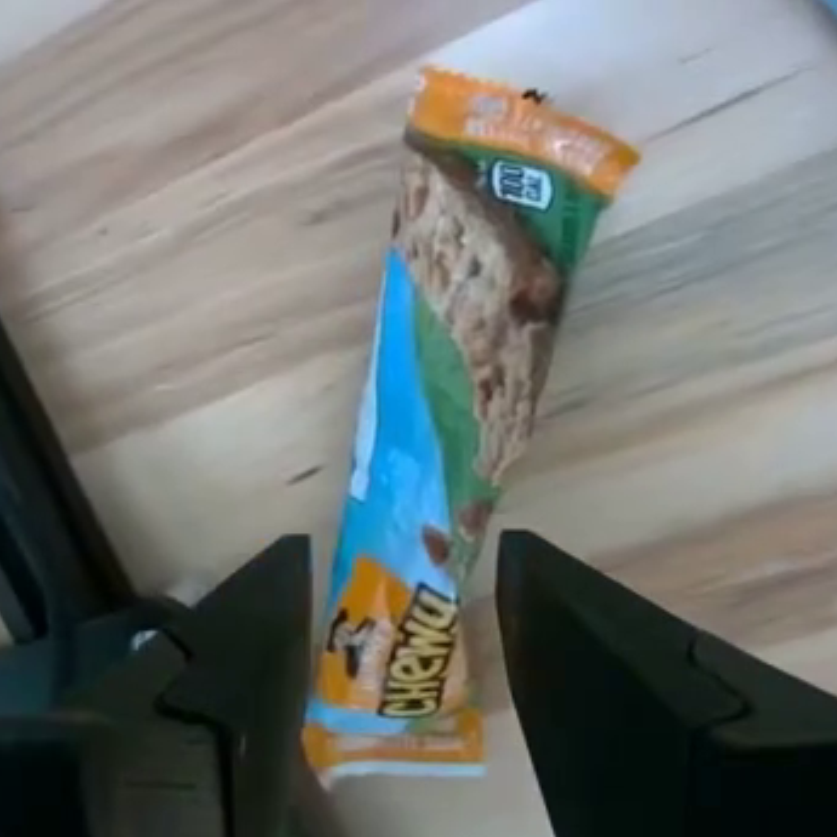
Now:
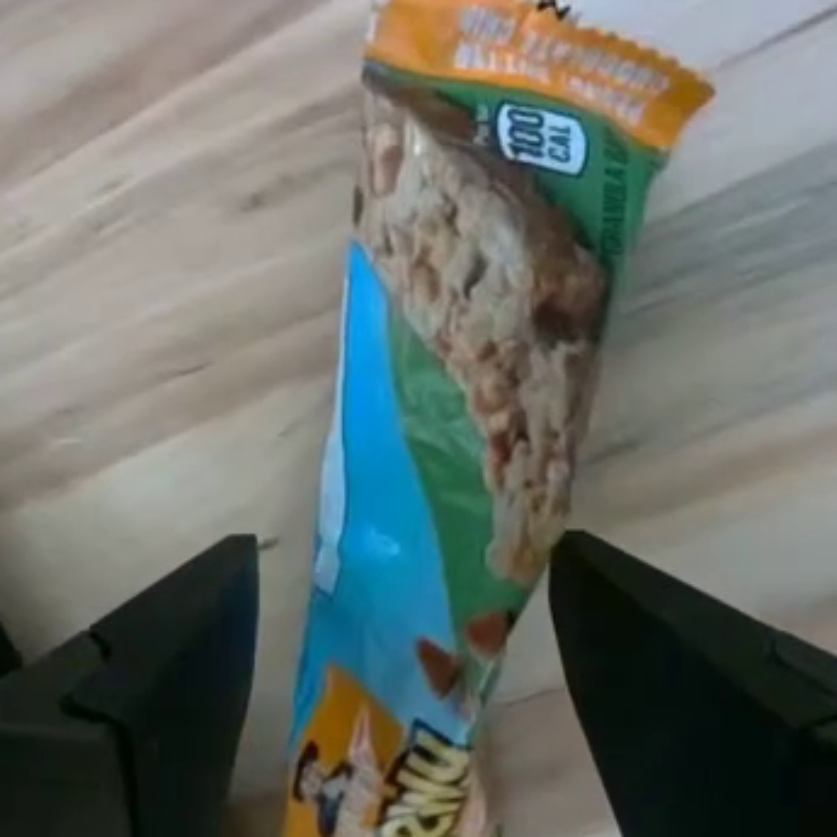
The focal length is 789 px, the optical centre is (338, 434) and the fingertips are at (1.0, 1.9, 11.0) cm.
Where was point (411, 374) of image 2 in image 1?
[428, 340]
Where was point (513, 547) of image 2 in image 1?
[492, 458]
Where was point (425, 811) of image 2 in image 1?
[424, 652]
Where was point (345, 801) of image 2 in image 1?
[366, 647]
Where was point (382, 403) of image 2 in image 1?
[406, 361]
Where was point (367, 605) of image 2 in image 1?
[387, 504]
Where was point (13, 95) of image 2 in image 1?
[145, 133]
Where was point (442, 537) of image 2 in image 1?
[443, 453]
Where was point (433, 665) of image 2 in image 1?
[432, 544]
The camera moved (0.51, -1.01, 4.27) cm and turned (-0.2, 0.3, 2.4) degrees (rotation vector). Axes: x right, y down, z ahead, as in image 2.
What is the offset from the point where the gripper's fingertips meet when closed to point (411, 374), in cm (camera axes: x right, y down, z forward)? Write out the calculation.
Match in image 1: (428, 340)
Lens distortion: small
With the camera's turn undone = (428, 340) rotated by (0.2, -0.3, -2.4) degrees = (420, 334)
Disparity in y = 334 − 374 = -40 px
Pixels from centre = 334 − 434 = -100 px
Depth = (focal length × move down − pixels from centre × move ahead) ÷ disparity = (789 × (-1.01) − (-100) × 4.27) ÷ (-40) = (-796.89 − (-427)) ÷ (-40) = -369.89 ÷ (-40) = 9.2 cm
Right of the camera = (x − centre x) × depth ÷ focal length = (411 − 338) × 9.2 ÷ 789 = 0.9 cm
Down from the camera = (y − centre y) × depth ÷ focal length = (374 − 434) × 9.2 ÷ 789 = -0.7 cm
From the fingertips = (right, down, depth) − fingertips = (0.9, -0.7, 9.2) − (1.0, 1.9, 11.0) = (-0.1, -2.6, -1.8) cm
Between the fingers? no
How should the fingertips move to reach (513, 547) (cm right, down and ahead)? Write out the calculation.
Match in image 1: (492, 458)
Lens distortion: small
With the camera's turn undone = (492, 458) rotated by (0.2, -0.3, -2.4) degrees = (489, 449)
Disparity in y = 449 − 547 = -98 px
Pixels from centre = 449 − 434 = 15 px
Depth = (focal length × move down − pixels from centre × move ahead) ÷ disparity = (789 × (-1.01) − 15 × 4.27) ÷ (-98) = (-796.89 − 64.05) ÷ (-98) = -860.94 ÷ (-98) = 8.8 cm
Right of the camera = (x − centre x) × depth ÷ focal length = (513 − 338) × 8.8 ÷ 789 = 2.0 cm
Down from the camera = (y − centre y) × depth ÷ focal length = (547 − 434) × 8.8 ÷ 789 = 1.3 cm
From the fingertips = (right, down, depth) − fingertips = (2.0, 1.3, 8.8) − (1.0, 1.9, 11.0) = (1.0, -0.6, -2.2) cm
Between the fingers? maybe
